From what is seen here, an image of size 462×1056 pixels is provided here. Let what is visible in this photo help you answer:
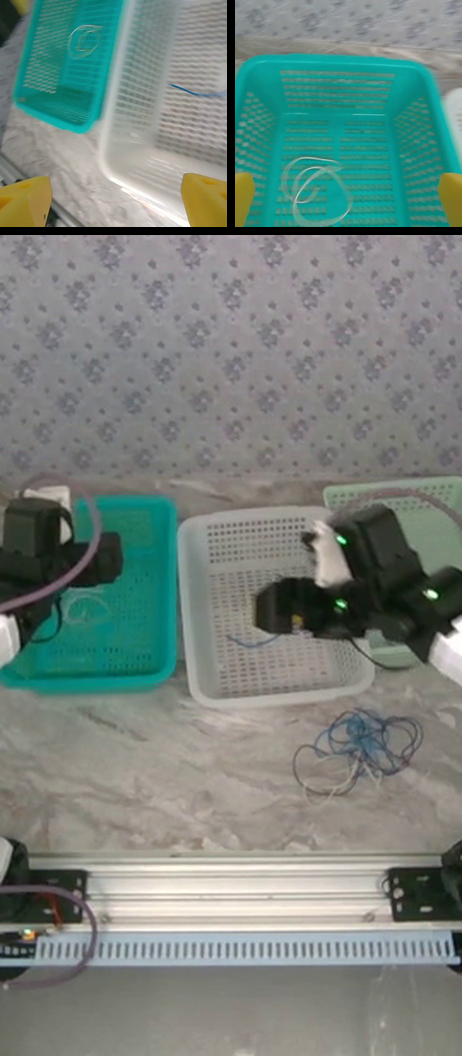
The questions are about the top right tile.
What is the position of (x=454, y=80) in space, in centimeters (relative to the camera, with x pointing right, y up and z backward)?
(22.7, 7.2, -40.3)

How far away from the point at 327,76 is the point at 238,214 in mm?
215

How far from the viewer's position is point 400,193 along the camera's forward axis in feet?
0.909

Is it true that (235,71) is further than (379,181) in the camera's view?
Yes

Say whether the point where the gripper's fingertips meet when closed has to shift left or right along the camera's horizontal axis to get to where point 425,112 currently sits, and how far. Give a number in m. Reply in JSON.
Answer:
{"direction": "right", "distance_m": 0.104}

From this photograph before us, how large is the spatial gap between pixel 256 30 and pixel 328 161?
1.111 ft

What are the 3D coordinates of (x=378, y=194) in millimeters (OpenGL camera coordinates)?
(44, -119, -274)

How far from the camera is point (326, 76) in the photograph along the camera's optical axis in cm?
27.0

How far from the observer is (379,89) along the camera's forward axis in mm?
293

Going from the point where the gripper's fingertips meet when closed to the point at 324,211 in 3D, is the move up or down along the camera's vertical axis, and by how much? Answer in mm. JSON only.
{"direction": "down", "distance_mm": 101}

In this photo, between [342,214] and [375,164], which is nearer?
[342,214]

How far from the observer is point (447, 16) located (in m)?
0.388

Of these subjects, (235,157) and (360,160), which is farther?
(360,160)

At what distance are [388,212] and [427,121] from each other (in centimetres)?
13.9

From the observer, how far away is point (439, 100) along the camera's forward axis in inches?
9.47

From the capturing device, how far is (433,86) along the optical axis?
25.0 cm

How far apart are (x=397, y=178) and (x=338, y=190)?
94 mm

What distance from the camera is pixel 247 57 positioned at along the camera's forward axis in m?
0.378

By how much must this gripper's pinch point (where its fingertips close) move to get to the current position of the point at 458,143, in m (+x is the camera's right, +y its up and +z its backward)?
(0.128, 0.001, -0.122)

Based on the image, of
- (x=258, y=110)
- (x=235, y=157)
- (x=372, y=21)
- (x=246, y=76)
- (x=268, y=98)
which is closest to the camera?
(x=235, y=157)

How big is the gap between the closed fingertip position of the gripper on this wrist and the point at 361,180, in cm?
20.0

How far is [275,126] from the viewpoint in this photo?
0.984 feet

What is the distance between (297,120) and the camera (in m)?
0.317

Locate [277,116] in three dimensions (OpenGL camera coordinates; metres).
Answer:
(-0.118, -0.006, -0.306)

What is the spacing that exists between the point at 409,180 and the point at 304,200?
153 millimetres

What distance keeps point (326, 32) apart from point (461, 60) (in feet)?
1.048

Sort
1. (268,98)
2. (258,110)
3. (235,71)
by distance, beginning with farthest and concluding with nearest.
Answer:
(235,71)
(268,98)
(258,110)
